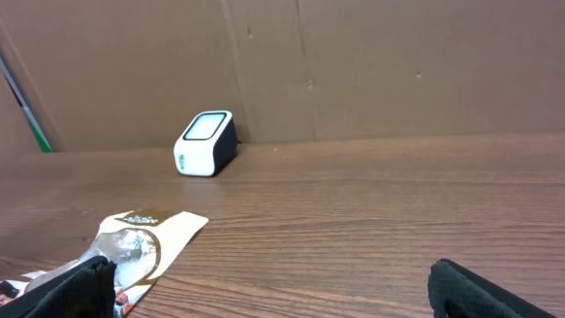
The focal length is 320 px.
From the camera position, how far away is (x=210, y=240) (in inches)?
16.21

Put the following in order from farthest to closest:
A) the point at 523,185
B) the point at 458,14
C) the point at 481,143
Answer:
the point at 481,143, the point at 458,14, the point at 523,185

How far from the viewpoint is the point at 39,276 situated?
1.123 feet

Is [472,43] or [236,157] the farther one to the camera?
[236,157]

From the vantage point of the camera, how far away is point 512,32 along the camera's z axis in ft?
1.563

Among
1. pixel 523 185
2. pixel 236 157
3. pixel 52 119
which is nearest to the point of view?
pixel 523 185

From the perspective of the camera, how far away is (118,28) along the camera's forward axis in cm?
67.6

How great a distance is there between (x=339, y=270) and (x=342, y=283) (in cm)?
1.8

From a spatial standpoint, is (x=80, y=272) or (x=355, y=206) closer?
(x=80, y=272)

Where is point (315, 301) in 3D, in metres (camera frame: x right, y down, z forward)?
(0.032, 0.137, 0.303)

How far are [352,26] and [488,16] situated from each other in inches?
8.02

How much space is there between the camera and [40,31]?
0.750m

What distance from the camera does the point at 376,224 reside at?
38.7cm

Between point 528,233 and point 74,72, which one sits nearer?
point 528,233

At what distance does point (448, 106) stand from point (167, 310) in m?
0.531

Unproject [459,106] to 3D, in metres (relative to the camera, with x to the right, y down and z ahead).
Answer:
(0.308, -0.092, 0.545)

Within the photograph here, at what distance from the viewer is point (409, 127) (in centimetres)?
58.8

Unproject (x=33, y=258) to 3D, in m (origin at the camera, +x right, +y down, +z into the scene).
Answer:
(-0.357, 0.143, 0.443)

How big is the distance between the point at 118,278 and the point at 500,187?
1.587 ft

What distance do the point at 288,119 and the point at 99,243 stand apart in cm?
40.7

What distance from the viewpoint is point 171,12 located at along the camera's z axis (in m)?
0.620

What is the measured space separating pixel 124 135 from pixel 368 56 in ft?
2.093

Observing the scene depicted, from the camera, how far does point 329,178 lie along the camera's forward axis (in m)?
0.506
